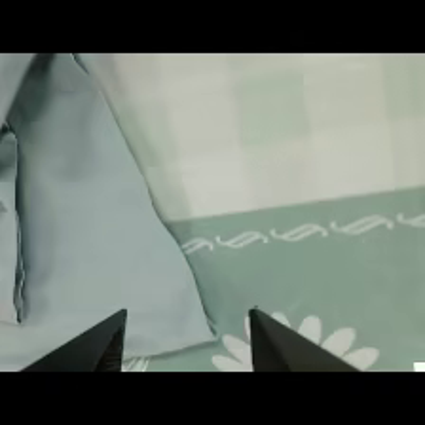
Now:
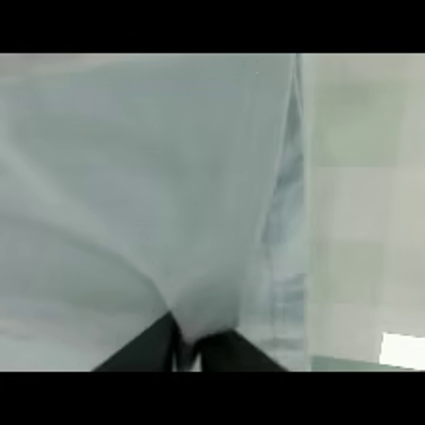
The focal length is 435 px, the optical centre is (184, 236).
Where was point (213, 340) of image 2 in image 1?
on the gripper
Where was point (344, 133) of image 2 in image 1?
out of view
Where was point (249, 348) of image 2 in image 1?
on the gripper
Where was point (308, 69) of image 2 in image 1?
out of view
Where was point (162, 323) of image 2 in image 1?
on the gripper
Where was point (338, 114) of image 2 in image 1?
out of view
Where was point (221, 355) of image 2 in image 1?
on the gripper
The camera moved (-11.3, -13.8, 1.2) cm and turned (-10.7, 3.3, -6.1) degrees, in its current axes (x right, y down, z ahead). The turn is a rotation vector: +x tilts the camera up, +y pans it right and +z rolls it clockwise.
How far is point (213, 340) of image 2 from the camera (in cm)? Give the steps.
Match in image 1: it moves with the camera, so can't triangulate
Estimated depth: about 15.8 cm
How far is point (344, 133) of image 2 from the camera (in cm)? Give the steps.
Match in image 1: out of view, so can't triangulate
Estimated depth: about 21.1 cm
